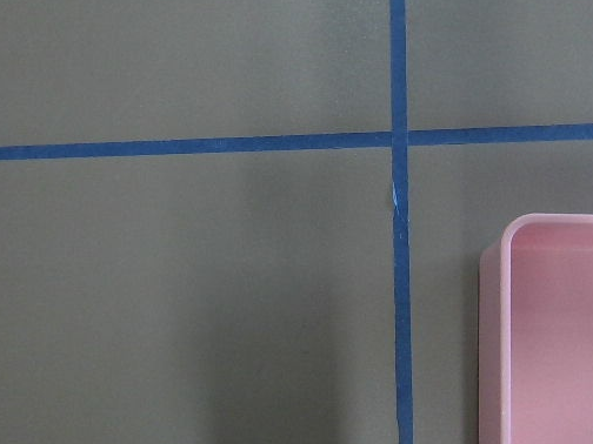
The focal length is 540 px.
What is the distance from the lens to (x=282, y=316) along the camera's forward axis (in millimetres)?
360

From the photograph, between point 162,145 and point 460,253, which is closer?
point 460,253

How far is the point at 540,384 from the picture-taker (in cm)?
33.0

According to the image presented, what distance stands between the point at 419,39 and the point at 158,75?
18.1 centimetres

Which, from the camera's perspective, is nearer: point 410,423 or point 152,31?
point 410,423

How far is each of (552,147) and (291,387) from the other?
0.750 feet

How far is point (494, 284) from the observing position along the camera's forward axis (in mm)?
268

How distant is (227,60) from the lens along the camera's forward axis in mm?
379

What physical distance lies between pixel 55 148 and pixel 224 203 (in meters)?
0.130

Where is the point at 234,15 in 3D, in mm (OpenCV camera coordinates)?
(-43, -143, 380)

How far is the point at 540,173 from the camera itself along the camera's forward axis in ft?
1.126

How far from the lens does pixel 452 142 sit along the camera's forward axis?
13.87 inches

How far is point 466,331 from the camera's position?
342mm

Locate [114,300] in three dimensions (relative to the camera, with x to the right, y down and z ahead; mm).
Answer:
(-125, 54, 378)

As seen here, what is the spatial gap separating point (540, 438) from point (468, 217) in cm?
14.2

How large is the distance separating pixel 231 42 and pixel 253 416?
0.254 m

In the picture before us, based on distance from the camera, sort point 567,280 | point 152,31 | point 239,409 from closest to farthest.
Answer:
1. point 567,280
2. point 239,409
3. point 152,31

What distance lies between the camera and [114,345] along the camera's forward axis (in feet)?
1.232

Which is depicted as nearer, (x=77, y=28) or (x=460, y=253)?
(x=460, y=253)

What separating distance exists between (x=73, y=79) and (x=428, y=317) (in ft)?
0.978

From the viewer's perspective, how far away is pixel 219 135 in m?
0.376

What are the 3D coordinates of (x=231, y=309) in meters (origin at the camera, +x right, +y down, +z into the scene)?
(-0.044, 0.059, 0.366)

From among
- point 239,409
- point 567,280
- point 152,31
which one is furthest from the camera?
point 152,31
